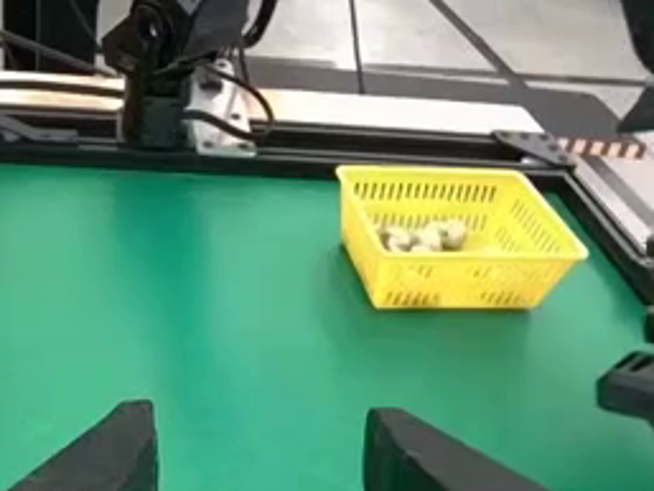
> Let me check the distance from point 260,242 to point 24,169. In centimetres, please.
~20.5 cm
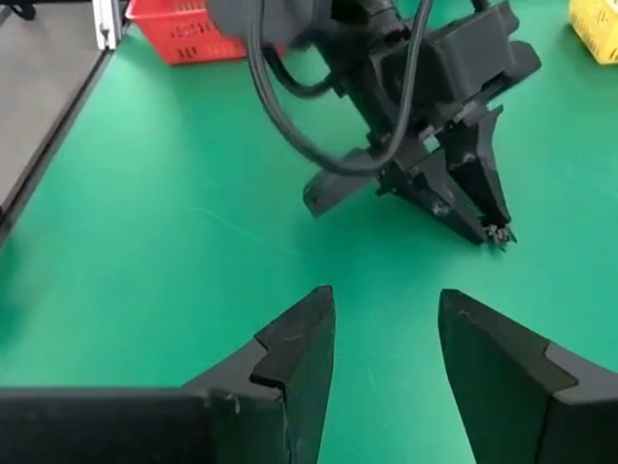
> Let me check the distance from point 379,123 to point 108,50. In centimetres, please.
~37.6 cm
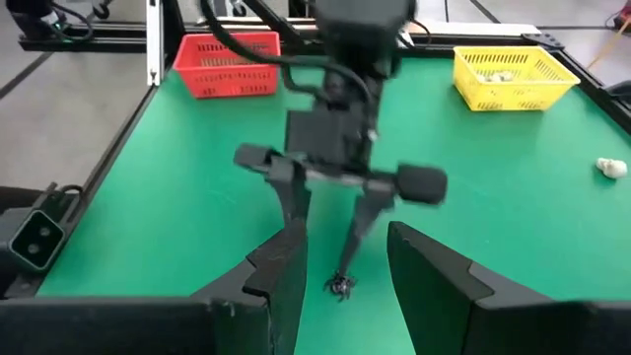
> Let me check the distance from point 74,293 to point 117,330. In centimetres, please.
~33.1 cm
